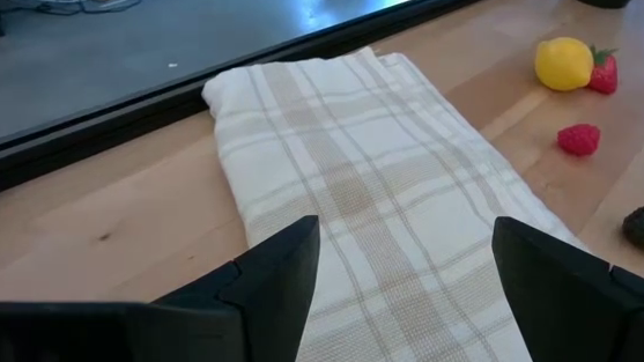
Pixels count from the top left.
If you covered the half of the photo that doesn't show the raspberry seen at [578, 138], which half would stay visible, right or left?
Answer: right
To grab the strawberry seen at [604, 78], should the gripper move toward the left or right side of the image?
Answer: right
